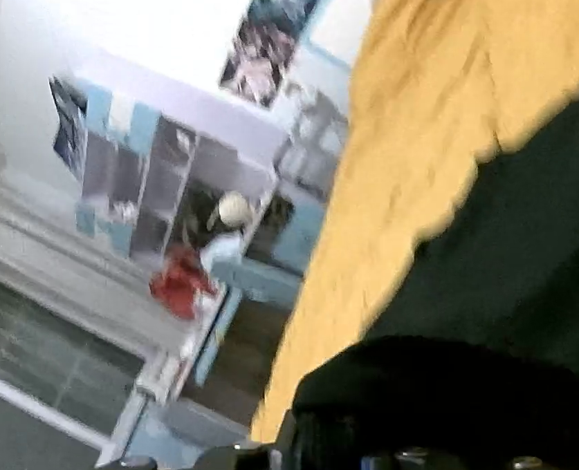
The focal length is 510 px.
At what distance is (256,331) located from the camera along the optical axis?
3305 millimetres

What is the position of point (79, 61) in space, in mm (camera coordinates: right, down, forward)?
(-1207, -1020, 2696)

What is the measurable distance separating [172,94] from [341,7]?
97.1 centimetres

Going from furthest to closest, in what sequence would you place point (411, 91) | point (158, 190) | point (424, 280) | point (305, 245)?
point (158, 190) → point (305, 245) → point (411, 91) → point (424, 280)

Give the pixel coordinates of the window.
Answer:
(12, 377)

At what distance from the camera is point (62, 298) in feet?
10.350

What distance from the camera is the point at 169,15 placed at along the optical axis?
7.767 feet

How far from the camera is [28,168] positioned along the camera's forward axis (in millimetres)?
3475

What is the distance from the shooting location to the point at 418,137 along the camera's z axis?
1.183 m

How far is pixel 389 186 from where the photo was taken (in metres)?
1.182

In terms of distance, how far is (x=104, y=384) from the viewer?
3.119 meters

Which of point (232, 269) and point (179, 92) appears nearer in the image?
point (232, 269)

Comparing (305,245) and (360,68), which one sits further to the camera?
(305,245)

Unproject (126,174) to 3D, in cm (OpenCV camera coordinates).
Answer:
(-93.9, -36.3, 288.4)

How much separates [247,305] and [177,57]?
165.1 centimetres

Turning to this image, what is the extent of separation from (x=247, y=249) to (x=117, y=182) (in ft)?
3.042

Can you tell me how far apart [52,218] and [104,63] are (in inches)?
52.03

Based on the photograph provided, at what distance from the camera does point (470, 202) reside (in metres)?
0.609
